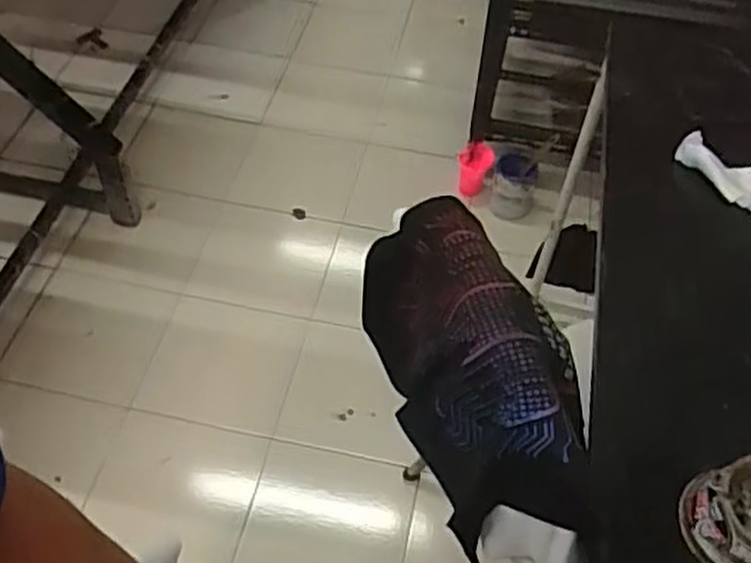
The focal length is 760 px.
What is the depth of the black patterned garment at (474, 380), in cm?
74.8
